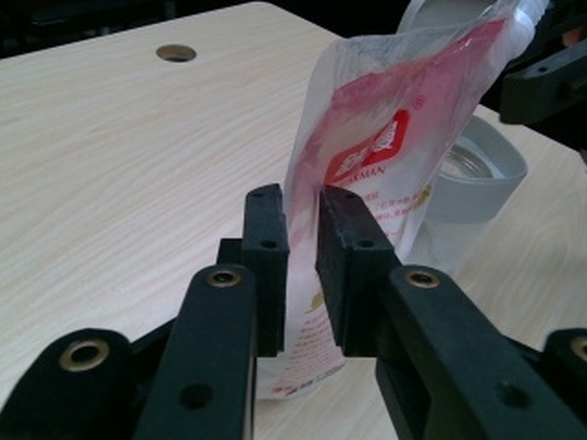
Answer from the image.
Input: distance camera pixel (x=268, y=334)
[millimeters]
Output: 84 mm.
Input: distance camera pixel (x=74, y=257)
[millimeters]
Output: 264 mm.
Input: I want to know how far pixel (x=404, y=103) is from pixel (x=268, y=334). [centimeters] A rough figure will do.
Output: 7 cm.
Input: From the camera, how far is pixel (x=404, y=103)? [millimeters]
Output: 105 mm.
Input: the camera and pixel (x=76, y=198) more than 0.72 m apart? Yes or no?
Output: No.
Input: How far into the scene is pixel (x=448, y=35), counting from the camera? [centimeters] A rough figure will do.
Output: 10 cm.
